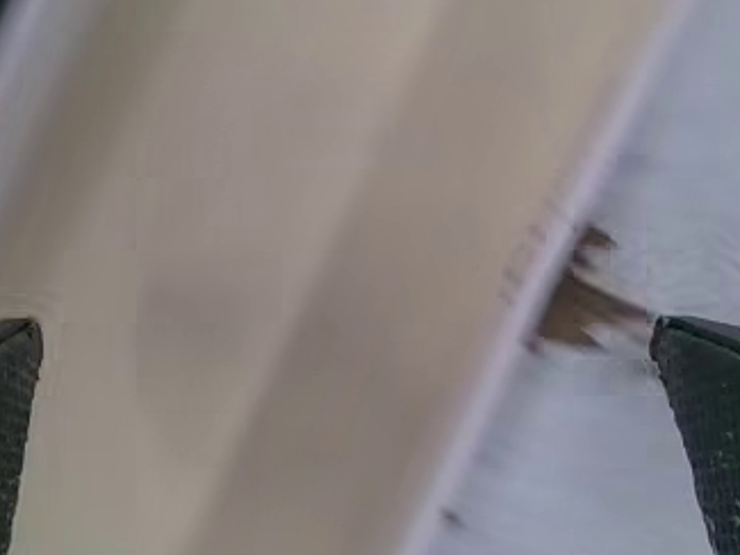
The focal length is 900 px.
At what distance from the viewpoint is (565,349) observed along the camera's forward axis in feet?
0.418

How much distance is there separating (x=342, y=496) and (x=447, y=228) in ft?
0.133

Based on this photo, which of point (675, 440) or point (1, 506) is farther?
point (675, 440)

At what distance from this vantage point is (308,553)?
127 millimetres

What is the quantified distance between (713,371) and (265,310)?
2.32 inches

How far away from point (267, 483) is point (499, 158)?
56mm

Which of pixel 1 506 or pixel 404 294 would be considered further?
pixel 404 294

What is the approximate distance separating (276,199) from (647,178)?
2.02 inches

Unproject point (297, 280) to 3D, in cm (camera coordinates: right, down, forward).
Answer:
(-1.0, 0.0, 12.7)

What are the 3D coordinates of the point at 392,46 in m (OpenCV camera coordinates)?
(0.003, -0.033, 0.129)

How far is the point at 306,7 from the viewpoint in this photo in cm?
12.8

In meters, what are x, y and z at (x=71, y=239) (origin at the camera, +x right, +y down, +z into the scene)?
(-0.041, -0.005, 0.121)

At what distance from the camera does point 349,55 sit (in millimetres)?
128

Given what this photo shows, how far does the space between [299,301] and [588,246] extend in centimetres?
4.1

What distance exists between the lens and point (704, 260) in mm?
129

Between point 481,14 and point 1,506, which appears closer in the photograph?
point 1,506

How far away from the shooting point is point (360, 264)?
0.128 m

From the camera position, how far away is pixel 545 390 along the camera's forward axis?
0.418ft

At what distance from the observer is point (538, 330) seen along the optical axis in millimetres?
128

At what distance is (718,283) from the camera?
0.129 metres
